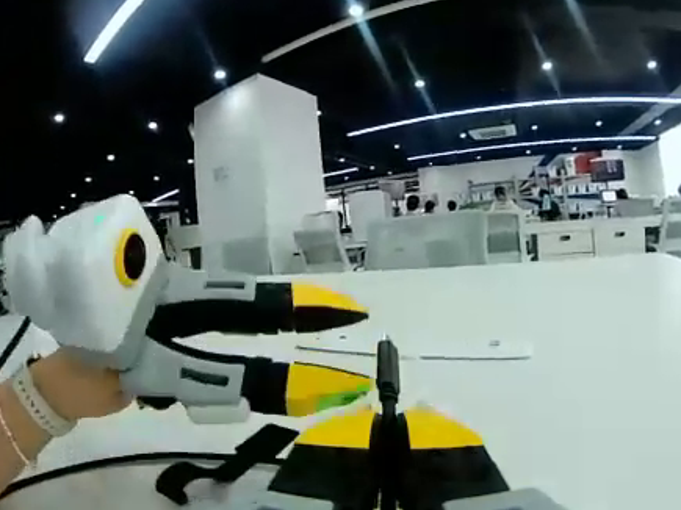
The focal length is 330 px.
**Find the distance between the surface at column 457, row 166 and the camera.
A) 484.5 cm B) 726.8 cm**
A) 484.5 cm

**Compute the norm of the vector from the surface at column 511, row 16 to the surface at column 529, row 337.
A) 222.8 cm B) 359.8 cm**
B) 359.8 cm

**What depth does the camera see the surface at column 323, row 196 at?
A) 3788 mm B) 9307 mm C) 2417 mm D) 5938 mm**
A) 3788 mm

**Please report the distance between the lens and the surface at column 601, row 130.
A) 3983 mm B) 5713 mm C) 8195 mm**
A) 3983 mm

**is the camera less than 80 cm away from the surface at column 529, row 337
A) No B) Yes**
B) Yes

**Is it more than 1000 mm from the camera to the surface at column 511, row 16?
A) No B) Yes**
B) Yes

